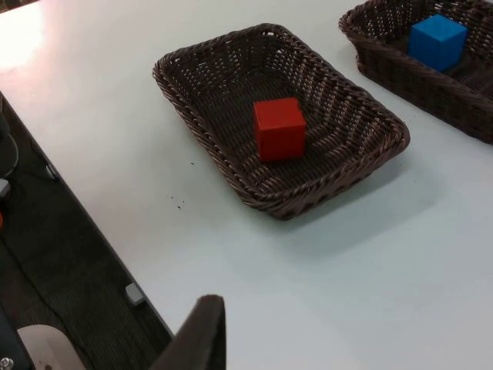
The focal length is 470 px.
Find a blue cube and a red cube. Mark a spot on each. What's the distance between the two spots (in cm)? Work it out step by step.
Blue cube: at (437, 42), depth ≈ 58.7 cm
Red cube: at (280, 128), depth ≈ 49.8 cm
Gap in the image plane ≈ 23.2 cm
Depth gap = 58.7 − 49.8 = 8.9 cm
Distance = √(gap in the image plane² + depth gap²) = √(23.2² + 8.9²) = 24.8 cm
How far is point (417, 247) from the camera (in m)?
0.464
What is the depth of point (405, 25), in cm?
69.1
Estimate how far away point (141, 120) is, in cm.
61.1
